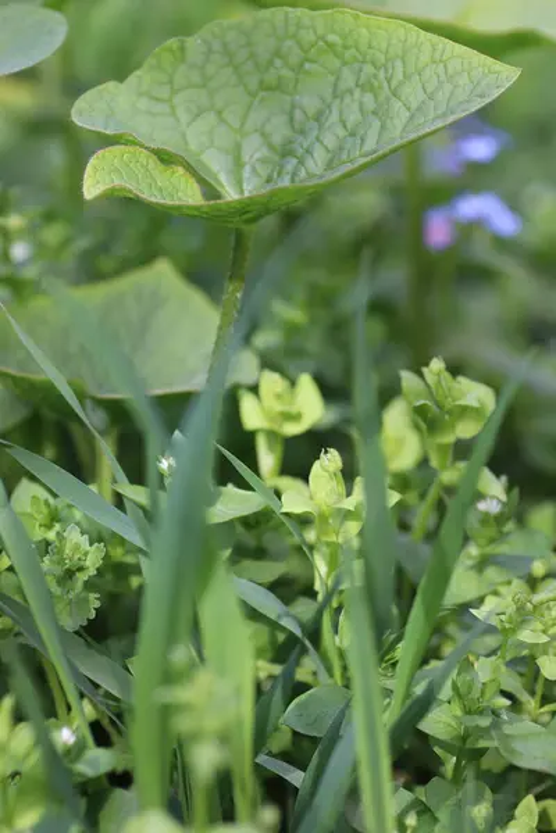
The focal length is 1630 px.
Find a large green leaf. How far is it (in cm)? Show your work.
Pixel: (277, 108)
Endpoints: (93, 158), (510, 67)
Apparent span = √((510 - 93)² + (158 - 67)²) = 427 px
Actual span ≈ 8.6 cm
Distance = focal length · actual span / apparent span = 1630 · 8.6 / 427 = 32.8 cm
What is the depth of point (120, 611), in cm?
32.6
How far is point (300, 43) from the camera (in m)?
0.331
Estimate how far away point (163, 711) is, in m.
0.242
